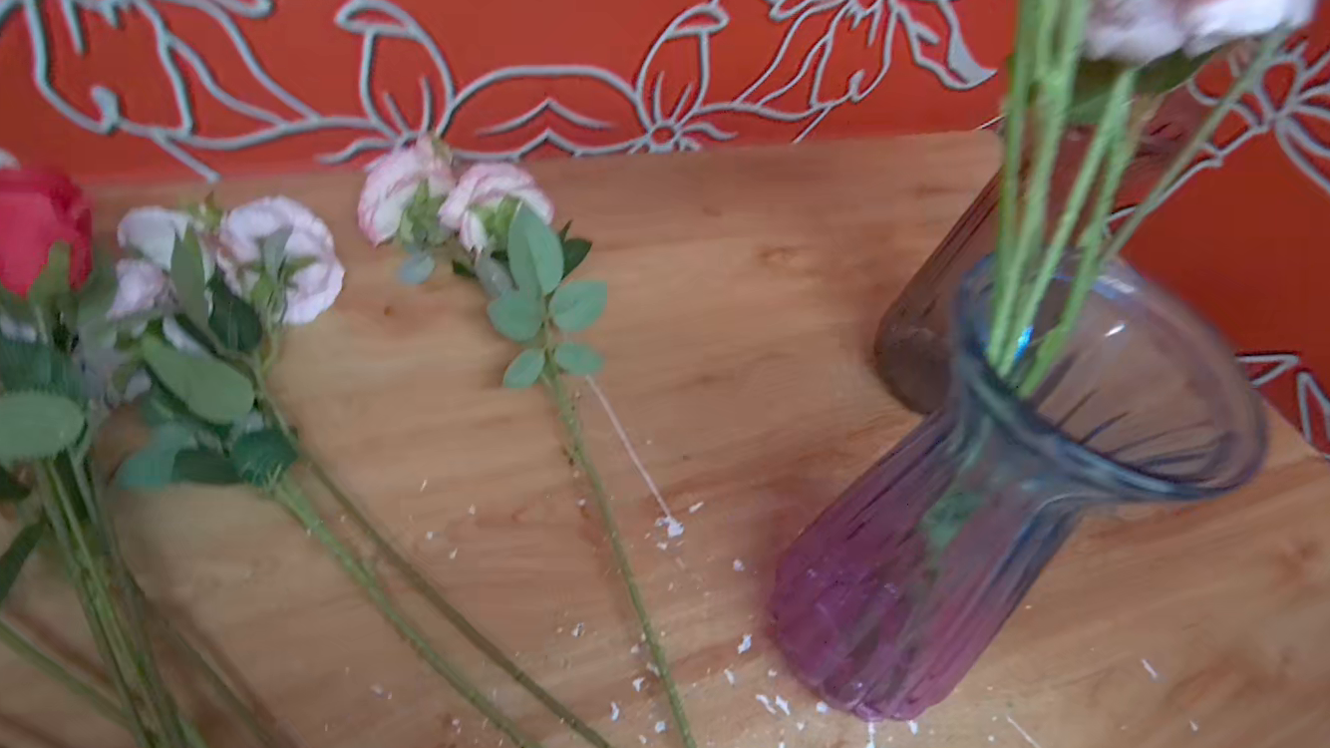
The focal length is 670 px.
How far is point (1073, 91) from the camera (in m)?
0.210
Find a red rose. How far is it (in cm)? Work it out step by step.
Location: (24, 212)
Edges: (9, 169), (9, 290)
Span in the image = 290 - 169 = 121 px
True span: about 5.2 cm
Distance = focal length * true span / span in the image = 670 * 5.2 / 121 = 28.8 cm
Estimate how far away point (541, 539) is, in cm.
39.1
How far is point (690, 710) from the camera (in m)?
0.349
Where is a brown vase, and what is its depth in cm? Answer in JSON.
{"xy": [914, 329], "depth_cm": 47.8}
